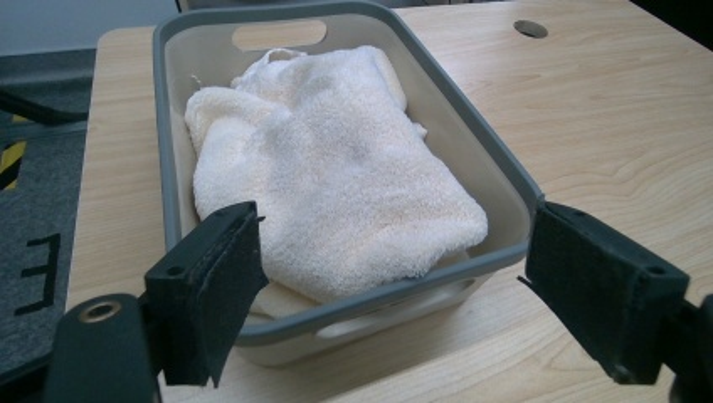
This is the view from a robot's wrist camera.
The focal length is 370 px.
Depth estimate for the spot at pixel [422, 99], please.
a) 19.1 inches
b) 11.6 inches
b
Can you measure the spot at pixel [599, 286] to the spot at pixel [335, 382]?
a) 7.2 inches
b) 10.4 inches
a
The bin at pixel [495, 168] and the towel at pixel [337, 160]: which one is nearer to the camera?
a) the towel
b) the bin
a
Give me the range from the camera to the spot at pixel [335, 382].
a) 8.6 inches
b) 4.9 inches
a
